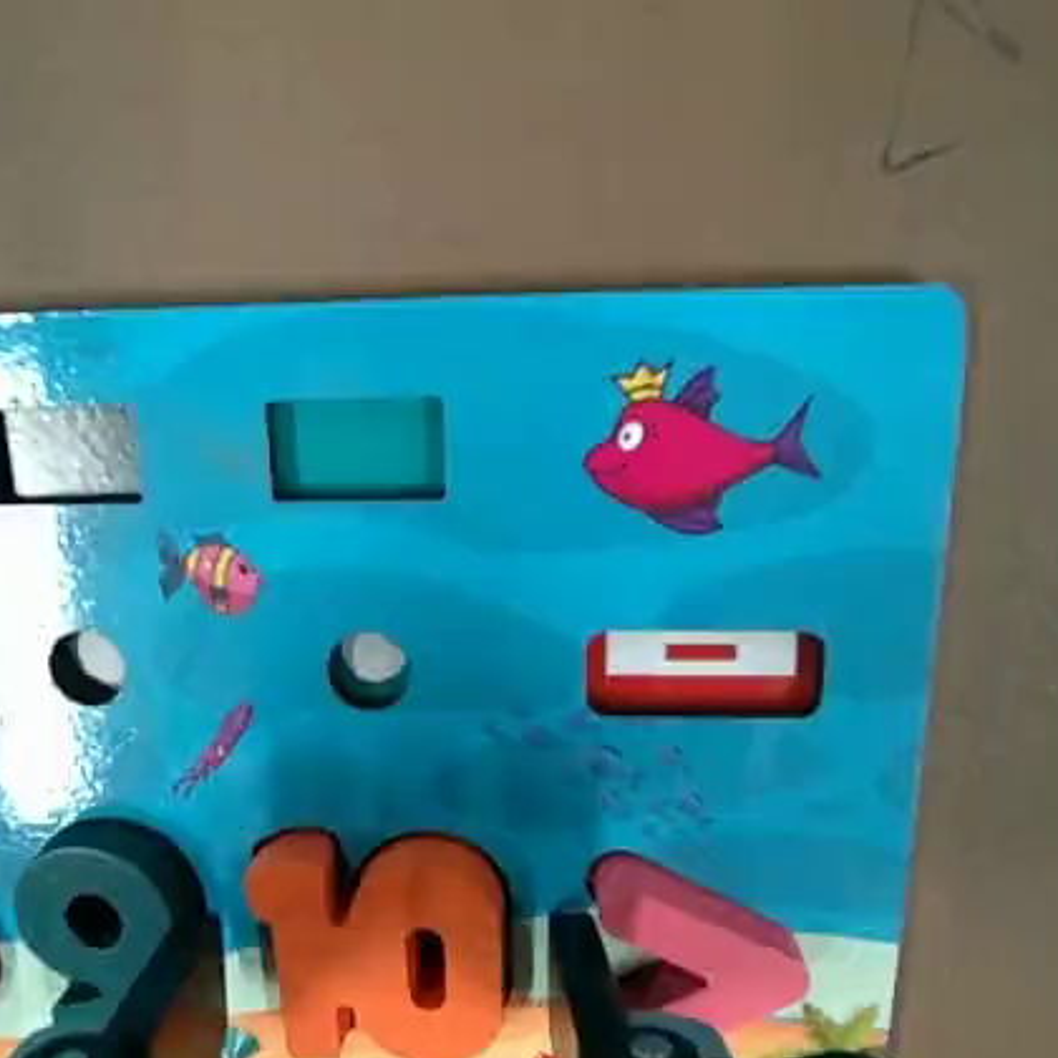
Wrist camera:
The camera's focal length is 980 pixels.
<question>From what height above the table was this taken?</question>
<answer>0.141 metres.</answer>
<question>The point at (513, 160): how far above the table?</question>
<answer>0.000 metres.</answer>
